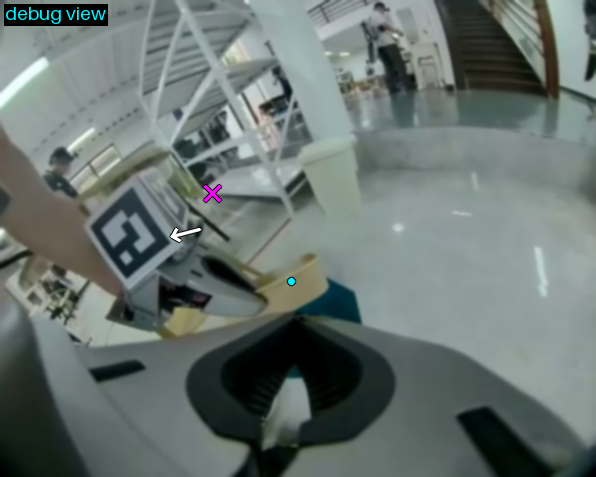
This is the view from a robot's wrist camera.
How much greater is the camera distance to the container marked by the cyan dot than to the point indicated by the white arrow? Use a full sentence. Depth-wise, the container marked by the cyan dot exceeds the point indicated by the white arrow by 10.5 centimeters.
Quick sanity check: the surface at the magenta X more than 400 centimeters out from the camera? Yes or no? No
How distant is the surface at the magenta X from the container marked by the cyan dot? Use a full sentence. The container marked by the cyan dot and the surface at the magenta X are 227.1 centimeters apart.
